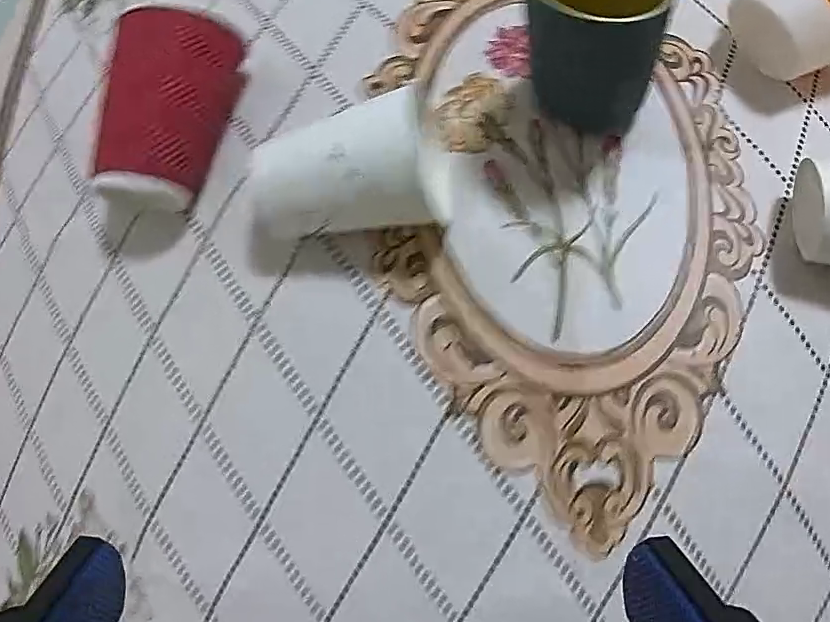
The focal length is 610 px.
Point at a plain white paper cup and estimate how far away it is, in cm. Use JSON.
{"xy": [353, 169], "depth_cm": 27.7}
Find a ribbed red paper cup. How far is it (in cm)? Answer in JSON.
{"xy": [165, 109], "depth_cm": 31.4}
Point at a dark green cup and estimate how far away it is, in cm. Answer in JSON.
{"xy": [597, 24], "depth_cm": 21.7}
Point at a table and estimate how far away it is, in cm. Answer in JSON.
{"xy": [368, 503], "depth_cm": 31.2}
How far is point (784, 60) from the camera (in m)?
0.27
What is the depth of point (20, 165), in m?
0.42
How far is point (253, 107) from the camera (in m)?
0.37
